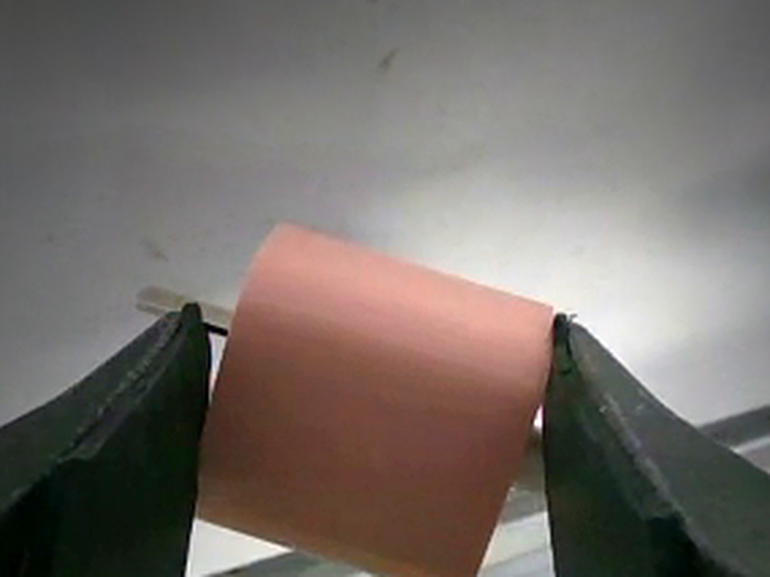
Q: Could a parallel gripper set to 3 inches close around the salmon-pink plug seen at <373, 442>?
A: yep
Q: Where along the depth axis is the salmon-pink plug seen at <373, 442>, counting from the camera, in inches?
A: Looks like 5.5 inches.
